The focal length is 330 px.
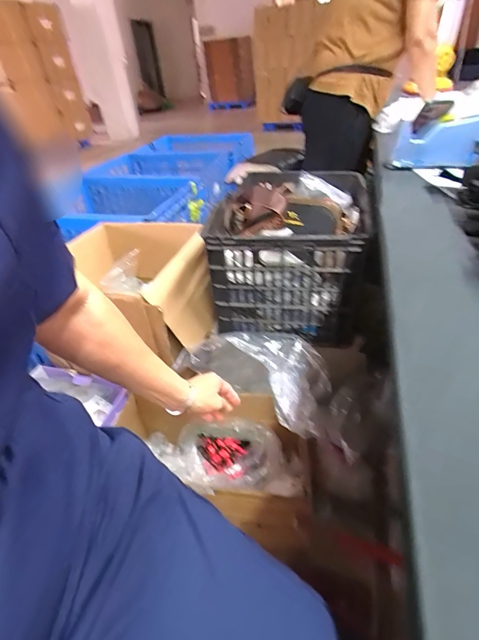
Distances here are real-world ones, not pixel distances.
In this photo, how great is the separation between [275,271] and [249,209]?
0.24m

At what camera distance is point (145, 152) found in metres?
2.44

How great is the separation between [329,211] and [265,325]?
0.29 metres

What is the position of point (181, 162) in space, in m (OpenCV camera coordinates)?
(-0.408, -1.096, 2.301)

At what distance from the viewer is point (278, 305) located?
2.422ft

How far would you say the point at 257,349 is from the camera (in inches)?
28.84

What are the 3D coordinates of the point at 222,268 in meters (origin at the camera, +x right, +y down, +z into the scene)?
(-0.036, -0.109, 0.700)

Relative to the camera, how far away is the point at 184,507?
0.29 metres

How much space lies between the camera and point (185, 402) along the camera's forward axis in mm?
481

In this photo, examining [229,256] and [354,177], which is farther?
[354,177]

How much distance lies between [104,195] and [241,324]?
5.159ft

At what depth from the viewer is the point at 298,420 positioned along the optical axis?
70.3cm

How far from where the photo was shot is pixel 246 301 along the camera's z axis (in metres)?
0.75

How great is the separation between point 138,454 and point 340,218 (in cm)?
60.9

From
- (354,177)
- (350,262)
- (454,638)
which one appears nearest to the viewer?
(454,638)

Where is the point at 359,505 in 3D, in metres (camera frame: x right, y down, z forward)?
(0.294, 0.452, 0.807)

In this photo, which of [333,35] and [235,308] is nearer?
[235,308]

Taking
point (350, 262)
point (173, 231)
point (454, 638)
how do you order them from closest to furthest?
point (454, 638) < point (350, 262) < point (173, 231)

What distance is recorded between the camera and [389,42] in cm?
109.8

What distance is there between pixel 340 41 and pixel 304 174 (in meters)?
0.46

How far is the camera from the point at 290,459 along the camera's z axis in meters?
0.90

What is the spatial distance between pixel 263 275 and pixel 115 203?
5.068 feet
